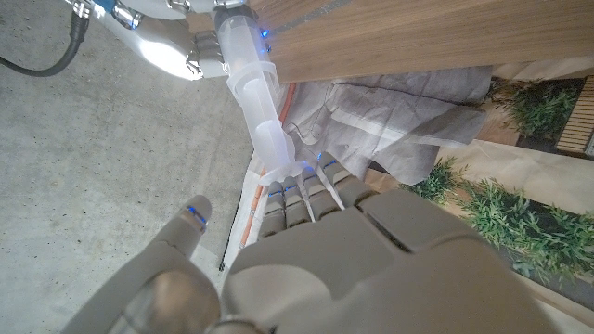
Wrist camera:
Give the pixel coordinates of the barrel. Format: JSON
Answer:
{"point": [239, 42]}
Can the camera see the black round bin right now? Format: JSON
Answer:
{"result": false}
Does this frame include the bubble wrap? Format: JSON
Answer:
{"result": false}
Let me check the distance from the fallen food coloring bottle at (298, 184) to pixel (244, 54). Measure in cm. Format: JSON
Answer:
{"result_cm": null}
